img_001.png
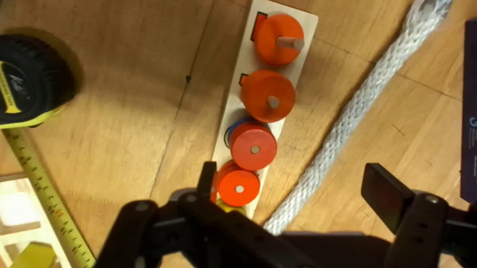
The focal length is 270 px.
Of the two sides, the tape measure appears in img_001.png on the left.
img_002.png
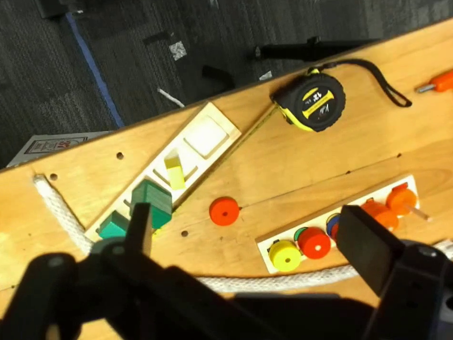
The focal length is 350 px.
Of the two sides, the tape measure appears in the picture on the right.
